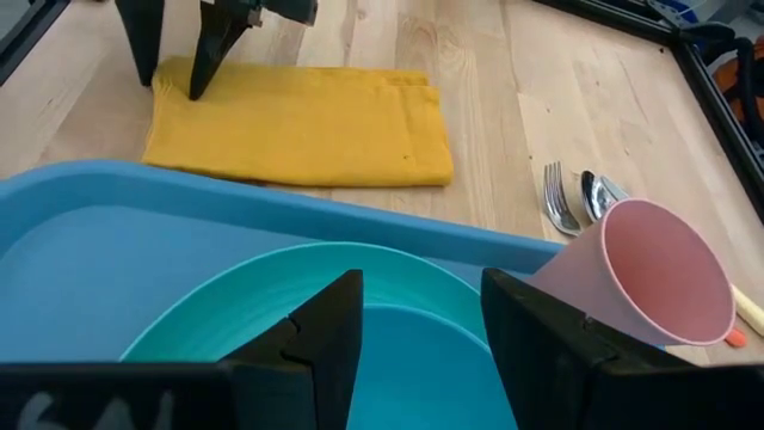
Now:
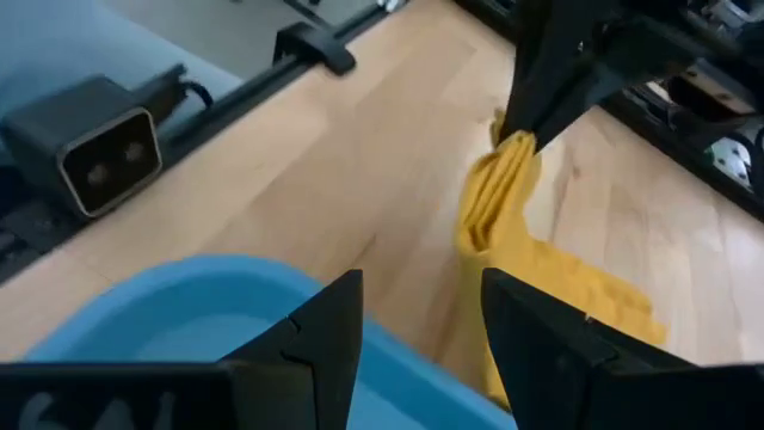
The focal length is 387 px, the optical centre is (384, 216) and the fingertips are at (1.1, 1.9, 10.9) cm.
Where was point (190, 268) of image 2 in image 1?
[24, 184]
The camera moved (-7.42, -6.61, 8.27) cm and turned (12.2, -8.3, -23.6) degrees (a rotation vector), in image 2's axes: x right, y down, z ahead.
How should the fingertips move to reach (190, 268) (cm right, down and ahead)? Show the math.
In image 1: (24, 184)
Lens distortion: small
With the camera's turn undone = (24, 184) rotated by (-12.2, 8.3, 23.6) degrees = (144, 151)
Shift in y = 151 − 268 = -117 px
Pixels from centre = 151 − 216 = -65 px
Depth = (focal length × move down − pixels from centre × move ahead) / shift = (387 × (-6.61) − (-65) × 8.27) / (-117) = (-2558.07 − (-537.55)) / (-117) = -2020.52 / (-117) = 17.3 cm
Right of the camera = (x − centre x) × depth / focal length = (190 − 384) × 17.3 / 387 = -8.7 cm
Down from the camera = (y − centre y) × depth / focal length = (268 − 216) × 17.3 / 387 = 2.3 cm
Offset = (right, down, depth) − fingertips = (-8.7, 2.3, 17.3) − (1.1, 1.9, 10.9) = (-9.8, 0.4, 6.4) cm
Between the fingers? no
